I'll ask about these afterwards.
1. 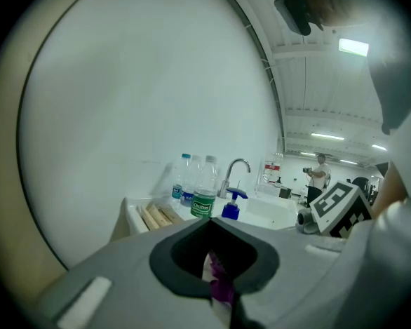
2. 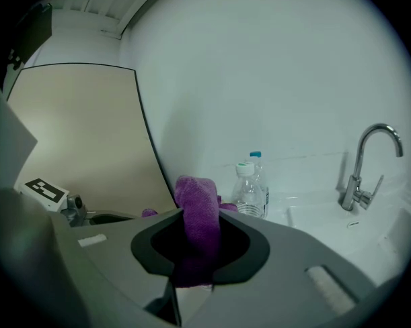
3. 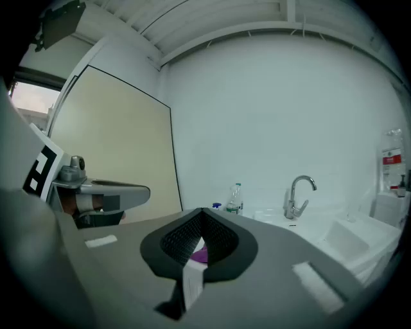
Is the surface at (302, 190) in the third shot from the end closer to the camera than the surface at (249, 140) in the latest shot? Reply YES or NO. NO
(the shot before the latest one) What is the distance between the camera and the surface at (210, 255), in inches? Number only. 3.0
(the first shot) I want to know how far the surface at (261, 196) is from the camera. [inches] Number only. 33.4
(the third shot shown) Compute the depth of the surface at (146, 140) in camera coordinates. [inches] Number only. 27.1
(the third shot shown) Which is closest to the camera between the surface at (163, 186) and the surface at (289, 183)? surface at (289, 183)
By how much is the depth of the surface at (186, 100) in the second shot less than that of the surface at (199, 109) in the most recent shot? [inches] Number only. 16.4
